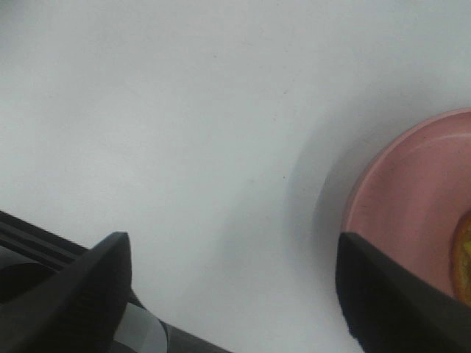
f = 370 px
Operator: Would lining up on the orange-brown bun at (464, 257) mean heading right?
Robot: Yes
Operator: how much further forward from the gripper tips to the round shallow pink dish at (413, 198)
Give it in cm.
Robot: Around 14.0 cm forward.
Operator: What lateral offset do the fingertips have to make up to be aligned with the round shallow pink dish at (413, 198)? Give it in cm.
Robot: My estimate is 13.3 cm right.
